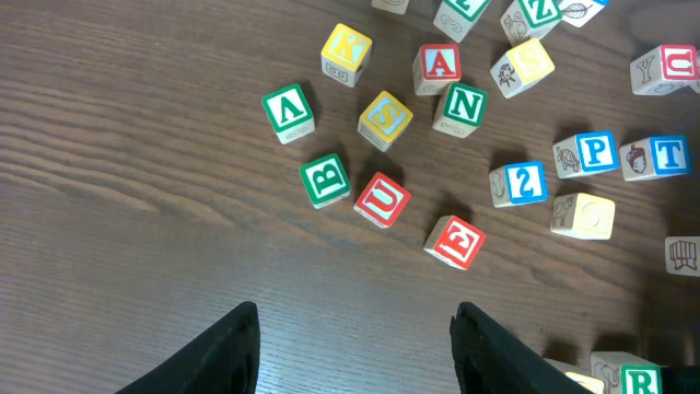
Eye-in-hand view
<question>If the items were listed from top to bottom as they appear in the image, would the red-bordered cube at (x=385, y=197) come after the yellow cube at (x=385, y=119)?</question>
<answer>yes</answer>
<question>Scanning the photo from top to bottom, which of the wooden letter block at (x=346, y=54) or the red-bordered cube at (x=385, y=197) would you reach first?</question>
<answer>the wooden letter block</answer>
